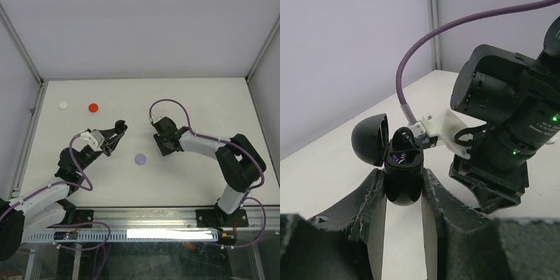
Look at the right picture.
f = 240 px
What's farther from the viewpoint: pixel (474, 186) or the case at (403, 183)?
pixel (474, 186)
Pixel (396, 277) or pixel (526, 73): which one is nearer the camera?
pixel (526, 73)
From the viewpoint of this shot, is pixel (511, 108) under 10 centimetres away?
nope
